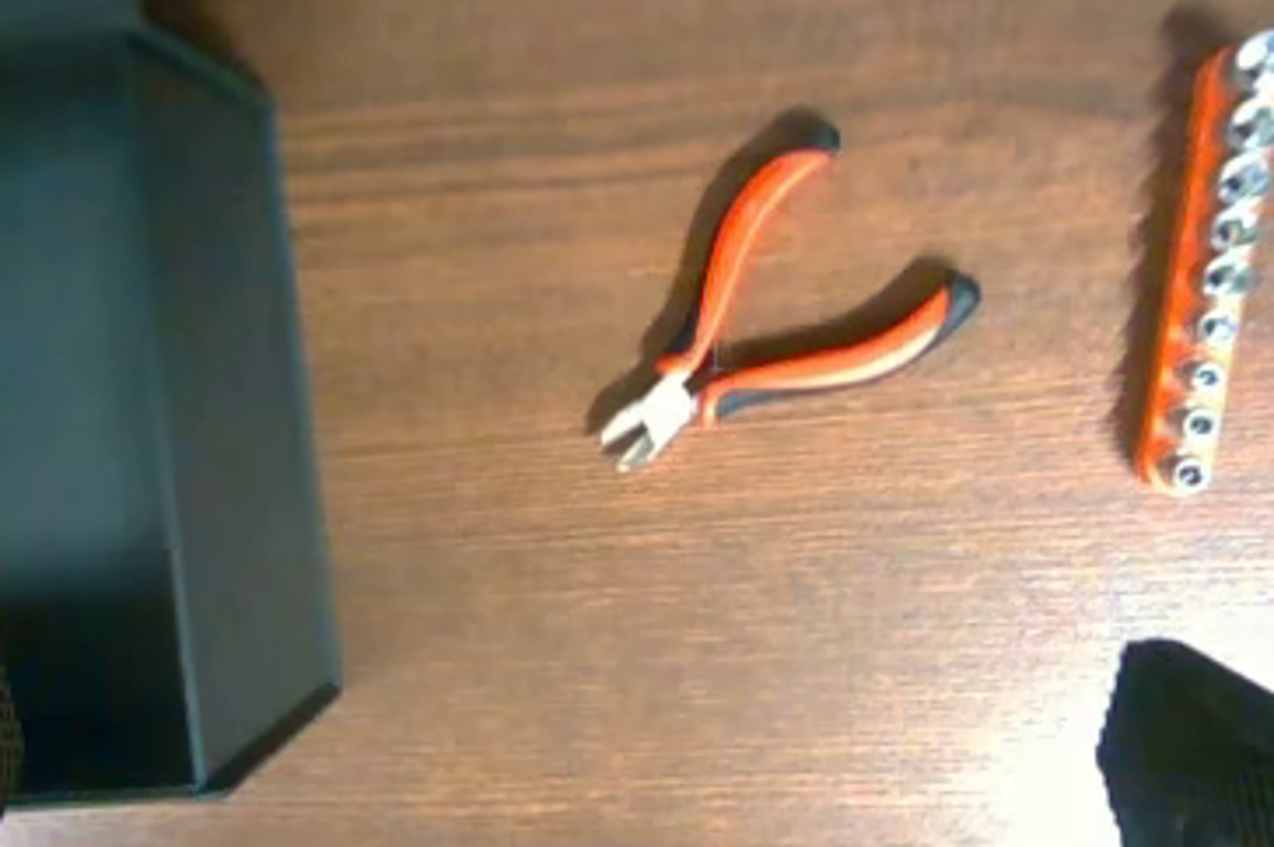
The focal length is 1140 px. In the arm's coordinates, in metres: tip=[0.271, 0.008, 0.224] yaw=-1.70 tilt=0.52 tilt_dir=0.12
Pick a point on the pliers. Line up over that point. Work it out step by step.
Pliers: pixel (701, 393)
Where the gripper would land: (674, 465)
Offset right in the picture ≈ 0.008 m
Offset up in the picture ≈ 0.020 m
Picture right, in the arm's axes = (cos(yaw), sin(yaw)) = (cos(-1.70), sin(-1.70)) = (-0.129, -0.992)
Picture up, in the arm's axes = (-sin(yaw), cos(yaw)) = (0.992, -0.129)
Move = offset right × picture right + offset up × picture up = 0.008 × (-0.129, -0.992) + 0.020 × (0.992, -0.129) = (0.019, -0.011) m
New position = tip + move = (0.271, 0.008) + (0.019, -0.011) = (0.290, -0.003) m
Distance to move = √(0.019² + (-0.011)²) = 0.022 m
Already lined up (within 0.02 m)? 0.022 ≥ 0.02, so no
